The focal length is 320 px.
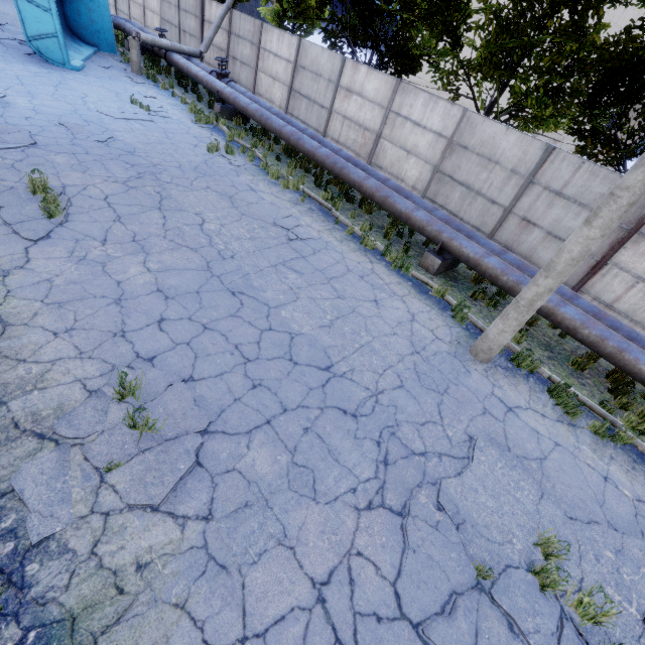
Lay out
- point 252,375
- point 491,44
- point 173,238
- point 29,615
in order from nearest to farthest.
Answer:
1. point 29,615
2. point 252,375
3. point 173,238
4. point 491,44

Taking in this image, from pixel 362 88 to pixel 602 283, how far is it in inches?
424

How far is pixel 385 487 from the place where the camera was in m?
4.27

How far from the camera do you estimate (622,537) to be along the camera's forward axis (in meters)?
4.69

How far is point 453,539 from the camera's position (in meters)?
3.98

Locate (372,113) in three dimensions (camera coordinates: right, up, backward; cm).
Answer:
(194, 812, -1252)

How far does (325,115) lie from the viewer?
14156mm

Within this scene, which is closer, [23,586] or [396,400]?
[23,586]

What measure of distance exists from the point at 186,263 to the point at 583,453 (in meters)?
8.25

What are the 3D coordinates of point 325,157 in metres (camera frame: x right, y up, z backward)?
(0.09, 5.60, -10.96)

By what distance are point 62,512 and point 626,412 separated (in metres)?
10.1

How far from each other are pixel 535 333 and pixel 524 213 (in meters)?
3.80

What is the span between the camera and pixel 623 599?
4094 millimetres

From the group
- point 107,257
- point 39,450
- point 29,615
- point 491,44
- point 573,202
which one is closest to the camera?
point 29,615

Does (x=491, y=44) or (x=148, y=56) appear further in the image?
(x=148, y=56)

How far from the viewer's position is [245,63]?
1688 centimetres

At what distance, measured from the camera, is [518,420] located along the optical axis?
19.5ft

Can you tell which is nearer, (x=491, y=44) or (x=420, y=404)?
(x=420, y=404)

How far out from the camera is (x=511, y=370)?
7059 mm

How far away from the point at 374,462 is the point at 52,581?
3.50 metres

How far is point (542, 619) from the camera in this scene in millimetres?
3641

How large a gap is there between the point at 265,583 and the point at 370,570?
3.76 ft

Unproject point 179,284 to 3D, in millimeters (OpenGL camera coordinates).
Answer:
(-2629, 697, -5945)
